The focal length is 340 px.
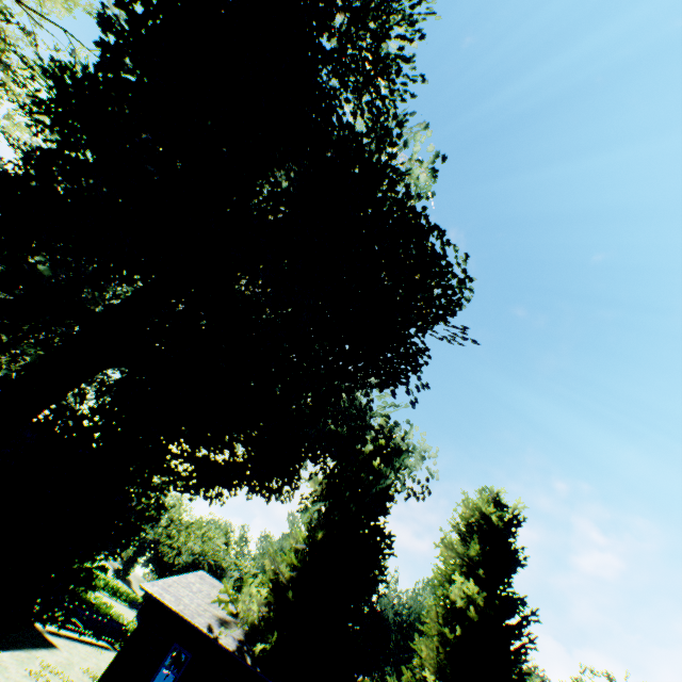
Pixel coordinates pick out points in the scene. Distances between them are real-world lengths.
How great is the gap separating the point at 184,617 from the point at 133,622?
83.7ft

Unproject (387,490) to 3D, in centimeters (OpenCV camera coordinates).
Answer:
(300, 969, 2206)

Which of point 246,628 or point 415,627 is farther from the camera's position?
point 415,627

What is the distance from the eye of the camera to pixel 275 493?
802 inches

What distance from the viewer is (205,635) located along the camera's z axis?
15359 mm

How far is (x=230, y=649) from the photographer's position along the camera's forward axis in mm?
14930

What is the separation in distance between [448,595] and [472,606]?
1.86 meters

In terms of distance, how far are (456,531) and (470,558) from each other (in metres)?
2.94

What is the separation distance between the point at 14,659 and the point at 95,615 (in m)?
14.6

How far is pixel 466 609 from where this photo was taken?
25.6 meters

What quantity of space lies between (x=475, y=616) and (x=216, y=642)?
1885 cm

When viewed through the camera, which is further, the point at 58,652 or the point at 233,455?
the point at 58,652

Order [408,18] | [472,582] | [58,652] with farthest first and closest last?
[472,582] → [58,652] → [408,18]

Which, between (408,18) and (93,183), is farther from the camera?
(93,183)

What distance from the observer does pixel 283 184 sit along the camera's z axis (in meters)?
17.2

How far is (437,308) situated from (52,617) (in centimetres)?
1440

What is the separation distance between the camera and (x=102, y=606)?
3306 cm

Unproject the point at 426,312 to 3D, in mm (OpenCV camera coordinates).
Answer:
(3579, -1178, 14227)

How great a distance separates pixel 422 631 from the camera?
79938mm

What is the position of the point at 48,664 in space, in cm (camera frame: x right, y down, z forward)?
(-1490, 1648, 1738)

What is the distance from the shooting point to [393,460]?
1919cm

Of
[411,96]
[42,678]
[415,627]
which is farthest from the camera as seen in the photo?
[415,627]

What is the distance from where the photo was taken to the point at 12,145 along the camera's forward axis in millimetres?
21562
